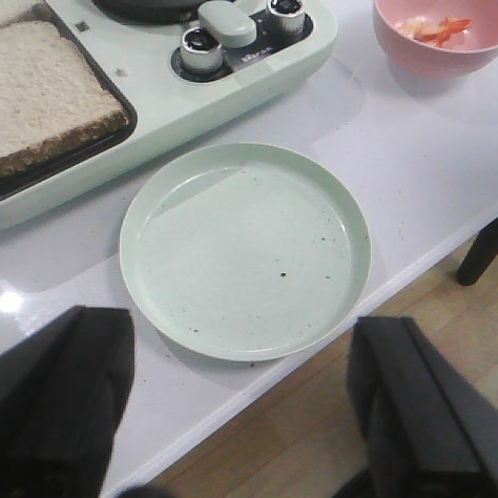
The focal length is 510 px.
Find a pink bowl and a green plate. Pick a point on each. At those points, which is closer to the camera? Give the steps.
Pink bowl: pixel (424, 57), depth ≈ 45.2 cm
Green plate: pixel (244, 241), depth ≈ 39.7 cm
Comparison: 39.7 < 45.2
Closer to the camera: green plate
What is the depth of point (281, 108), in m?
0.478
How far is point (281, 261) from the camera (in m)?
0.389
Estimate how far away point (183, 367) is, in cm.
35.0
